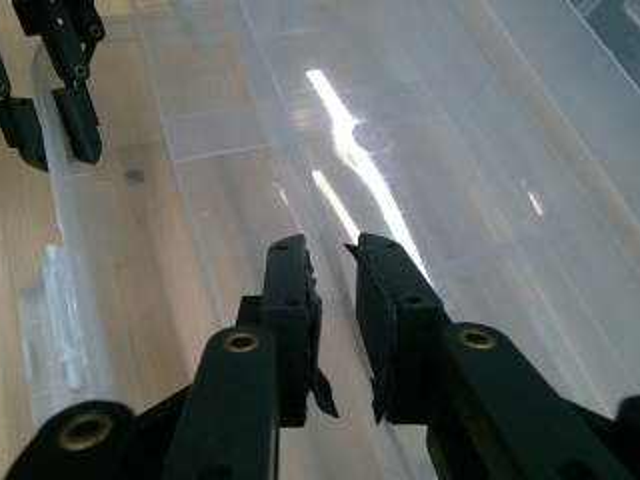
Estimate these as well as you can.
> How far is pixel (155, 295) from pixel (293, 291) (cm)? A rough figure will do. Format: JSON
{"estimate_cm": 22}
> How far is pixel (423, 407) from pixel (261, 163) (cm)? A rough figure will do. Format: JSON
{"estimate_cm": 27}
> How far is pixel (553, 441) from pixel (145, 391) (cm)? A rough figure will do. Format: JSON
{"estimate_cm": 25}
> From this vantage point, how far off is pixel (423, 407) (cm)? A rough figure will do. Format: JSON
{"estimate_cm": 8}
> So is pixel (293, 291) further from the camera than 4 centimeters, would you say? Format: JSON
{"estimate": true}
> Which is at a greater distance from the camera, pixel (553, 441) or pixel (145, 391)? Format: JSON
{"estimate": "pixel (145, 391)"}
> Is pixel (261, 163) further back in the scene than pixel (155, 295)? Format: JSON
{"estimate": true}
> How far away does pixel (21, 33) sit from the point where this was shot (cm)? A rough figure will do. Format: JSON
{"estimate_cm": 34}
